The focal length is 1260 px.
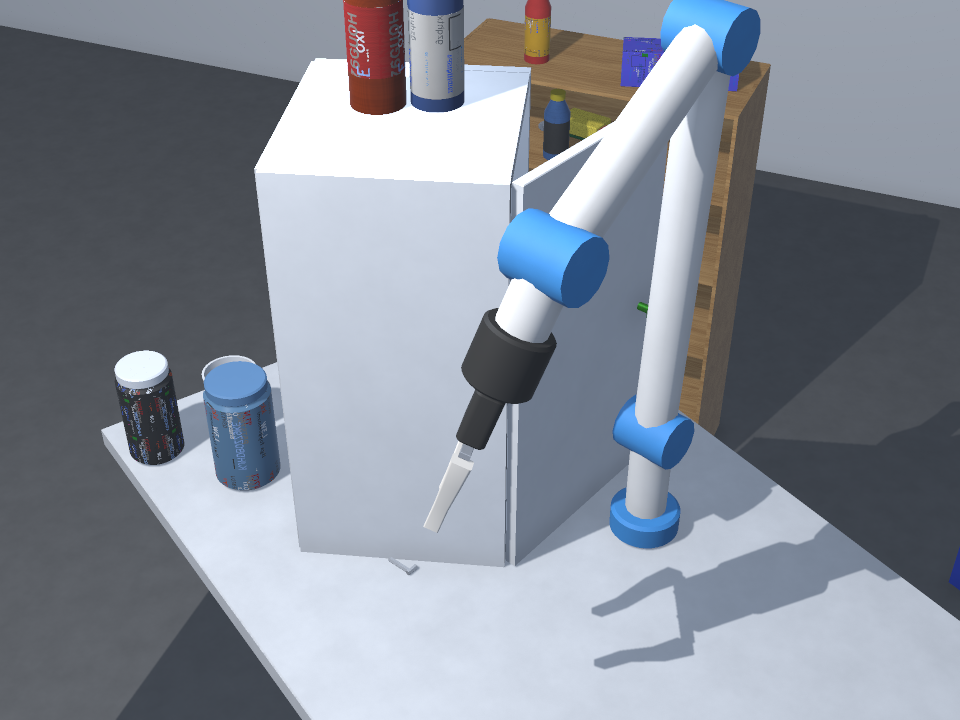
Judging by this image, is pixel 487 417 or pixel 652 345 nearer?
pixel 487 417

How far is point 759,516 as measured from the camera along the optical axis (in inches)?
61.57

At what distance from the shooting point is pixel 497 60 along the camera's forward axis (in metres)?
2.480

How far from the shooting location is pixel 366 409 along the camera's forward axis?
1.374 meters

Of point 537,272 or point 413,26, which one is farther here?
point 413,26

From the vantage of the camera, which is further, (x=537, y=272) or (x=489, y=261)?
(x=489, y=261)

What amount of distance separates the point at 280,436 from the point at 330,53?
301.2 cm

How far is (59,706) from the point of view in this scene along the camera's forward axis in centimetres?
233.7

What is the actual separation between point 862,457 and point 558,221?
204.9 cm

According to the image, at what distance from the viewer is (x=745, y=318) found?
3.355 metres

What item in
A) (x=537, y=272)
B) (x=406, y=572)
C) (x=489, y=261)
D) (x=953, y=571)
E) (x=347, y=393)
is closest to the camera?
(x=537, y=272)

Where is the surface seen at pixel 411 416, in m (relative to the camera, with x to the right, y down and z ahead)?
(-0.074, 0.061, 1.373)

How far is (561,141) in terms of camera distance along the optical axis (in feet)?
8.194

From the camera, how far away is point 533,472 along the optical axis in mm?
1436

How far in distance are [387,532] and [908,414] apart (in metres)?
1.920

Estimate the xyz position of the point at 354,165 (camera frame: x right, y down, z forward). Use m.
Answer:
(-0.122, -0.189, 1.225)

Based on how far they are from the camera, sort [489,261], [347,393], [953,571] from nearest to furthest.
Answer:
[489,261] < [347,393] < [953,571]

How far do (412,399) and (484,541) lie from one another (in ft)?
0.716

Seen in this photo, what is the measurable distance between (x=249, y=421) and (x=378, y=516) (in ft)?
0.674

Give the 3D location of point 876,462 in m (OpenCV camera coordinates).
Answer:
(0.906, 0.234, 2.887)

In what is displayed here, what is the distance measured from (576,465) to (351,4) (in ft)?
1.966

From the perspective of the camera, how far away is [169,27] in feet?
15.334

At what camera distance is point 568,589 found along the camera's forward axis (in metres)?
1.466
